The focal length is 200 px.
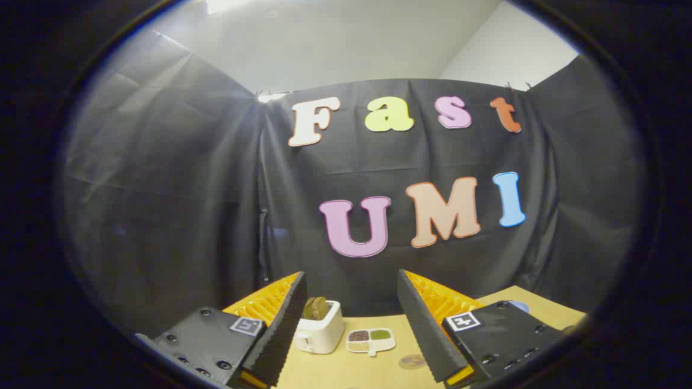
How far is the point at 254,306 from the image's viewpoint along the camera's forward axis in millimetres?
86

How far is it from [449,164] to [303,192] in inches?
27.77

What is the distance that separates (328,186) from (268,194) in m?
0.298

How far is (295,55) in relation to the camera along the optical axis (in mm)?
1289

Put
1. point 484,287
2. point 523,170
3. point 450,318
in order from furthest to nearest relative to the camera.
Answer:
point 523,170, point 484,287, point 450,318

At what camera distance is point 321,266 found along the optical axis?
0.806 metres

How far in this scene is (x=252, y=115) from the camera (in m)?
0.914

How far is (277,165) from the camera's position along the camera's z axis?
929 millimetres

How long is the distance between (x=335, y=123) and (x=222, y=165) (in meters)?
0.599

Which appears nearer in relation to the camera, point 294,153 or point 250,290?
point 250,290

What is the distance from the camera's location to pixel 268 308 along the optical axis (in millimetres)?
86

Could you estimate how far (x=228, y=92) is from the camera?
0.732 meters

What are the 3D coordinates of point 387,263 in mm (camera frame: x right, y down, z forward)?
(173, 338, 773)

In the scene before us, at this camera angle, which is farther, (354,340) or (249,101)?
(249,101)

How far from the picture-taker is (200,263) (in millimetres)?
509

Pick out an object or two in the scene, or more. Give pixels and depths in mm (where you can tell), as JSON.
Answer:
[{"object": "wooden table", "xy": [333, 375]}, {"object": "white toaster", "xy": [321, 332], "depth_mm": 383}, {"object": "flat round disc", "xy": [412, 362]}, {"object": "small white divided dish", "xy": [371, 340], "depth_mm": 446}]

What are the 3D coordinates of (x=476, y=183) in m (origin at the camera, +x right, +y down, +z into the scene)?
(0.631, -0.066, 0.797)

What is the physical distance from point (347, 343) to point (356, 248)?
0.458 meters
